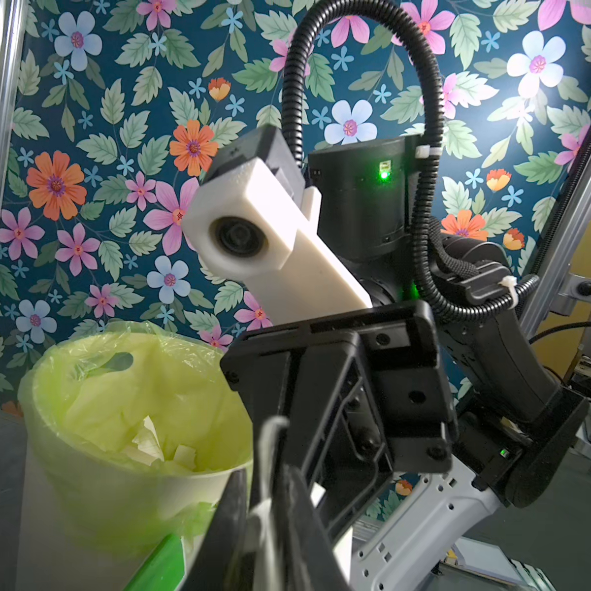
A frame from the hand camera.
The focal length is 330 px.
Is the gripper going to be short of the thin white paper receipt slip at (268, 461) even after moving 1 in in the direction it points? Answer yes or no.
no
